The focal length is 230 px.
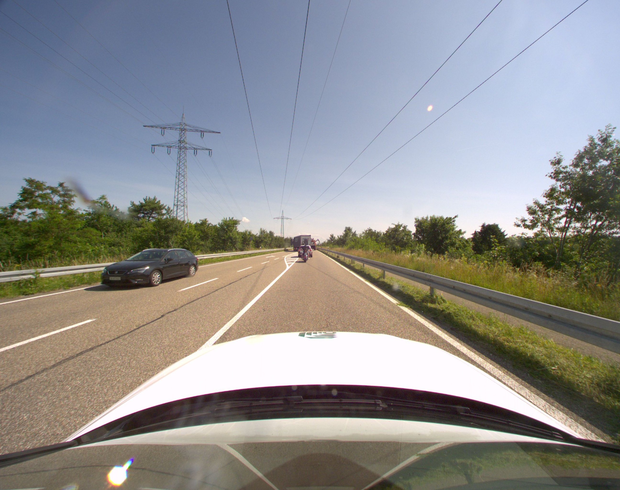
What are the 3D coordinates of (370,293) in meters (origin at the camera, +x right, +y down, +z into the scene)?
(1.72, 1.52, 7.10)

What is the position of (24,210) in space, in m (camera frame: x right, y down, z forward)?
(-17.50, -1.95, 14.00)

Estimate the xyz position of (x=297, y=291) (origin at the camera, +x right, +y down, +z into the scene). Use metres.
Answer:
(-0.54, 1.55, 7.56)

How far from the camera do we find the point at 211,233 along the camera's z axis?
32475 millimetres

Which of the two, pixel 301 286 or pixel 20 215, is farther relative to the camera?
pixel 20 215

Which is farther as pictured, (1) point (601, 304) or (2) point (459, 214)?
(2) point (459, 214)

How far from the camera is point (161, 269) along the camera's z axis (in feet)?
30.7

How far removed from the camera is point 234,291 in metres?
7.68

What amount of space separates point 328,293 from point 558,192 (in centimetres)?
1538

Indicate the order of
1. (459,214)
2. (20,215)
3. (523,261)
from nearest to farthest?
(523,261), (20,215), (459,214)

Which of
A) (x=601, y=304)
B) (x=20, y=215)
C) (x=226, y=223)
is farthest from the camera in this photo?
(x=226, y=223)

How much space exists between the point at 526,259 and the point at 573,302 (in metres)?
6.62

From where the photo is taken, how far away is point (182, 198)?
56.7 m

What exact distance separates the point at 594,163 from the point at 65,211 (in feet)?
104

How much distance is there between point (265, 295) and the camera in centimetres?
700

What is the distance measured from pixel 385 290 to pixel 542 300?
4041 mm

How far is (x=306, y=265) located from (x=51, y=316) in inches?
534

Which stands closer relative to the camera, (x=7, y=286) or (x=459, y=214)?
(x=7, y=286)

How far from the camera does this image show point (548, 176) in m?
13.7

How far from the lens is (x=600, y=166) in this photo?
1217cm

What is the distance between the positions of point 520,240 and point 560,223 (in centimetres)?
849

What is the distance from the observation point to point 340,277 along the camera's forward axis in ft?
36.0

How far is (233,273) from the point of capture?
12627 mm
